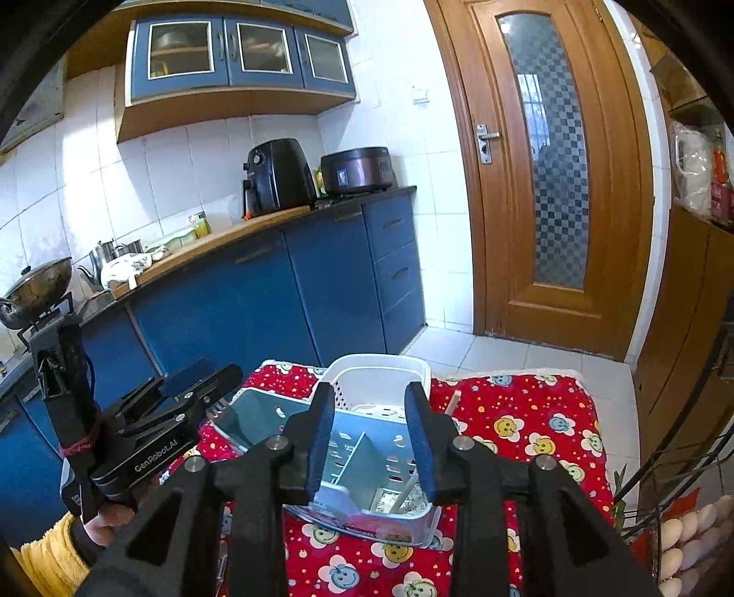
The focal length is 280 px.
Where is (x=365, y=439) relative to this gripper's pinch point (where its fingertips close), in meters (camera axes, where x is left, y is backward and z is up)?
(0.003, -0.085, -0.061)

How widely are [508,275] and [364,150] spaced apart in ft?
2.81

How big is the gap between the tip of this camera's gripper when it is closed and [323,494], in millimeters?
100

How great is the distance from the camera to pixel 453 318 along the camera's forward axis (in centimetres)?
151.6

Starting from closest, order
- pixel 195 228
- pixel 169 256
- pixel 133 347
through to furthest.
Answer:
pixel 133 347 → pixel 169 256 → pixel 195 228

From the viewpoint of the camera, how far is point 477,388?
1.182 feet

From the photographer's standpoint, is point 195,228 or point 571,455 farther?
point 195,228

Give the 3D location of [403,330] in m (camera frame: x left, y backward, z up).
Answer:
(-0.181, -1.423, -0.057)

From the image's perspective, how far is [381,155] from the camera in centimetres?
106.0

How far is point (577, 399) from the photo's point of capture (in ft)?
0.98

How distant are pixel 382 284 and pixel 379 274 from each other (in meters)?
0.05

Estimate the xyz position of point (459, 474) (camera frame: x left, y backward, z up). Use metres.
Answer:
(-0.026, -0.069, -0.045)

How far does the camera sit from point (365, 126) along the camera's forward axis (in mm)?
1207

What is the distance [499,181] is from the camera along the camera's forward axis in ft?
3.31

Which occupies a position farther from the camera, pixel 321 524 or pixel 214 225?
pixel 214 225

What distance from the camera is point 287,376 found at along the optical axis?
0.48 m

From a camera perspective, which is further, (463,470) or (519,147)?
(519,147)

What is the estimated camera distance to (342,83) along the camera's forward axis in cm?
101.9

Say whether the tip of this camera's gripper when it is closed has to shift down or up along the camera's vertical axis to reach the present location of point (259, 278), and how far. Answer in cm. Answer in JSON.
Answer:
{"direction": "up", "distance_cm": 14.6}

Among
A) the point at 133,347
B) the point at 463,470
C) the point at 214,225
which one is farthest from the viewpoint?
the point at 214,225

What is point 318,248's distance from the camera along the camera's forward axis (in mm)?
868

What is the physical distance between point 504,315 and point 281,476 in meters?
1.43

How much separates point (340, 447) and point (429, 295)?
1.36 m

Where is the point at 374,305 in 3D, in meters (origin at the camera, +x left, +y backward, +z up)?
(-0.025, -1.172, 0.058)

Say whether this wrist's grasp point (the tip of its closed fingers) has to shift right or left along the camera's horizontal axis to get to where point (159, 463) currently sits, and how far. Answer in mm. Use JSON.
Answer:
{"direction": "left", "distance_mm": 121}

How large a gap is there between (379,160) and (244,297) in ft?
2.65

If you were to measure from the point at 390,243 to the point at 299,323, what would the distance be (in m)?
0.57
